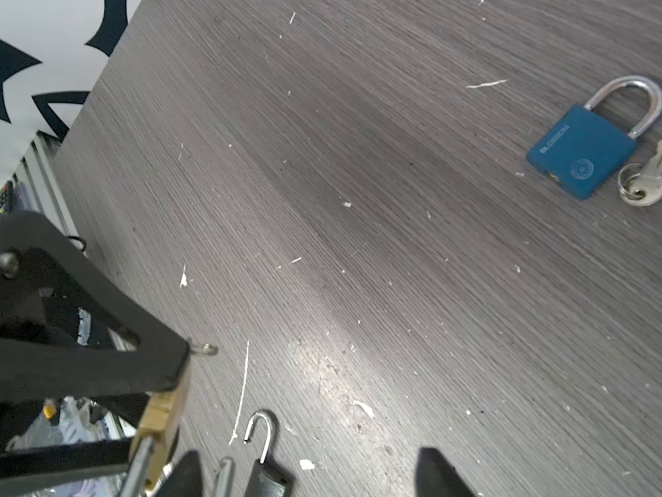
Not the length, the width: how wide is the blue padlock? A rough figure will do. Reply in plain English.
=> Just about 37 mm.
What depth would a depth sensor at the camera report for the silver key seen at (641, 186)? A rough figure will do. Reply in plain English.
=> I'd estimate 195 mm.
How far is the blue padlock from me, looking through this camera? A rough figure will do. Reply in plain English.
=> 202 mm from the camera.
